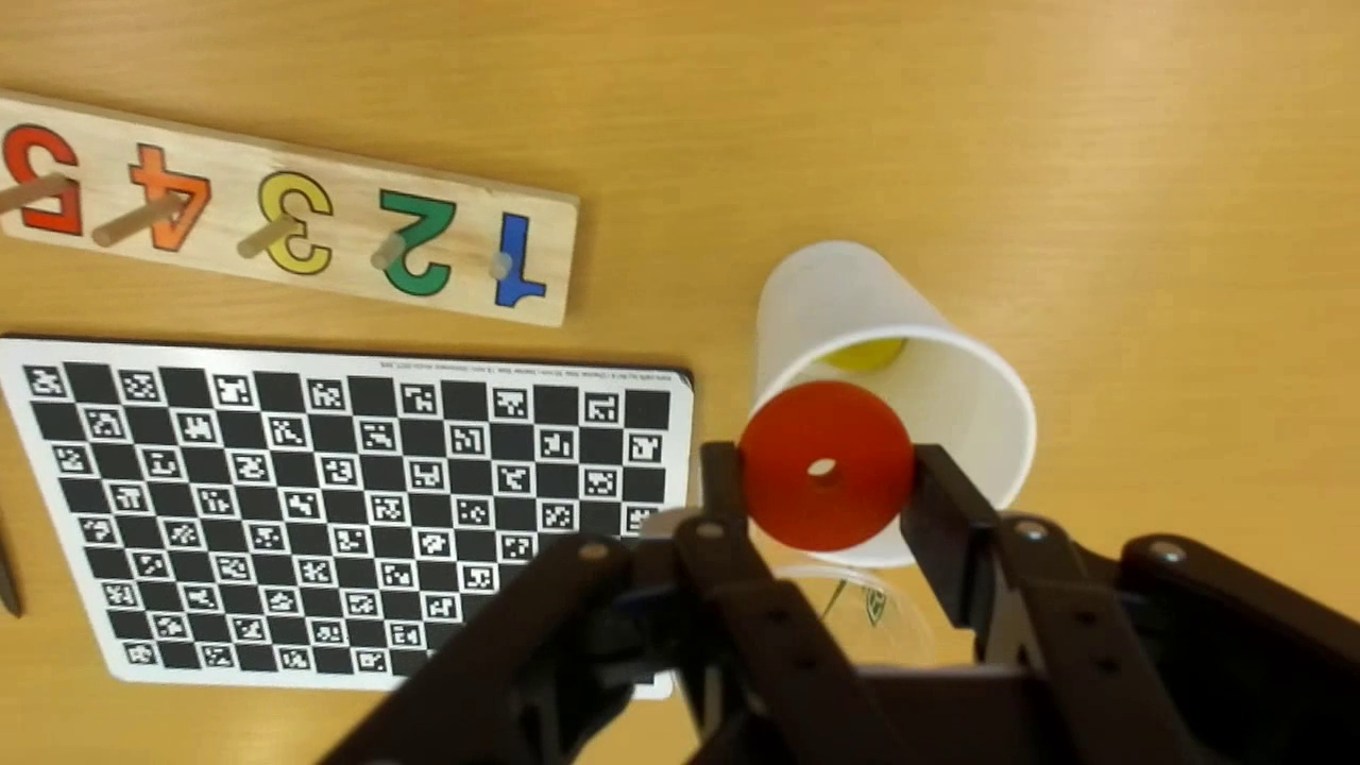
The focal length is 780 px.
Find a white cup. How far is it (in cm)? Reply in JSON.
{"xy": [837, 301], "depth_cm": 24.3}
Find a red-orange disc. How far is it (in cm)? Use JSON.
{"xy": [819, 503], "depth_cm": 16.7}
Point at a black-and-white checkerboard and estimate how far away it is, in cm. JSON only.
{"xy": [309, 497], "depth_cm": 36.4}
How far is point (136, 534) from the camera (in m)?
0.373
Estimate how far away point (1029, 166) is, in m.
0.296
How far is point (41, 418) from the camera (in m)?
0.344
